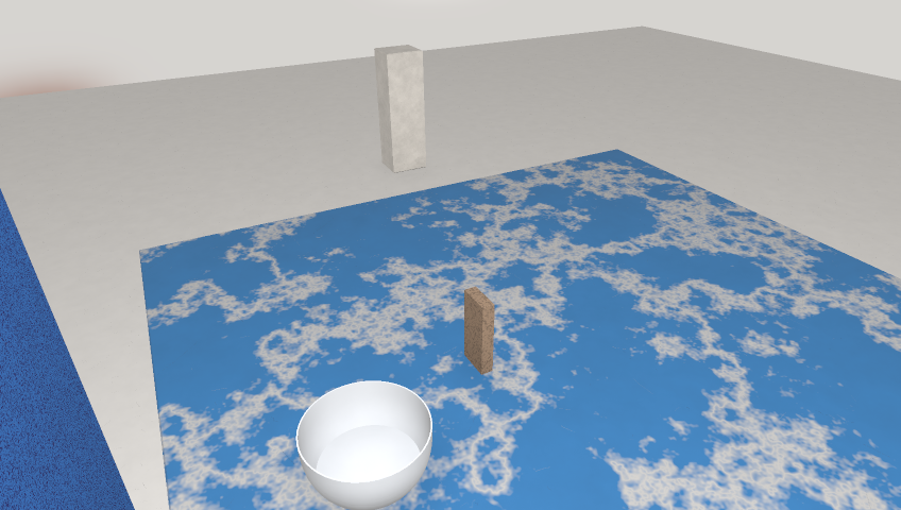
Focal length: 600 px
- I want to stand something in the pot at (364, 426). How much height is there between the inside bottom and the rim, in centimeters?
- 5 cm
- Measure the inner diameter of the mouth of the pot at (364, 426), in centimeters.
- 13 cm
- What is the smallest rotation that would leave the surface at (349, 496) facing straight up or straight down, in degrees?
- 84°
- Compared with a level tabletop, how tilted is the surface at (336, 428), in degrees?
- 65°
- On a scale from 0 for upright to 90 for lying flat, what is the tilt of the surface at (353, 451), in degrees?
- 90°
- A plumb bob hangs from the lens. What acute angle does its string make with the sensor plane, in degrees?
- 30°
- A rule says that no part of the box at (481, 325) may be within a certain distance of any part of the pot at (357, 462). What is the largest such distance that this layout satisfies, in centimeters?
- 11 cm
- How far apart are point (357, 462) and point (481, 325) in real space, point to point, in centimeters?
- 20 cm
